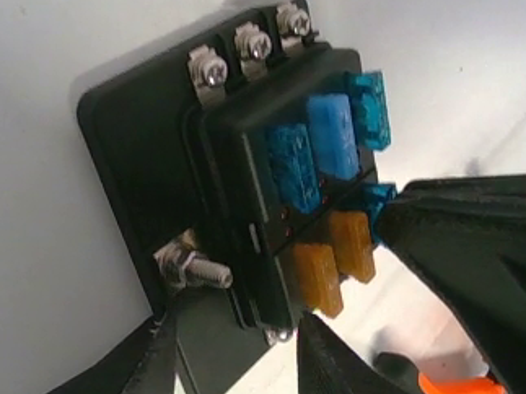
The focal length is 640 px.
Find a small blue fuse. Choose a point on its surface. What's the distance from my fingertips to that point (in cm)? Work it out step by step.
Where the fingertips would meet: at (208, 322), depth ≈ 15.0 cm
Small blue fuse: at (367, 91), depth ≈ 14.8 cm
Forward = object depth - fingertip depth = 14.8 - 15.0 = -0.2 cm
Right of the fingertips ≈ 3.7 cm
Down from the fingertips ≈ -5.4 cm
Total distance = sqrt(forward^2 + right^2 + down^2) = sqrt((-0.2)^2 + 3.7^2 + (-5.4)^2) = 6.5 cm
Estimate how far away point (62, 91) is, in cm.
12.2
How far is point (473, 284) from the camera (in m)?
0.145
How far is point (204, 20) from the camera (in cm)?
14.3
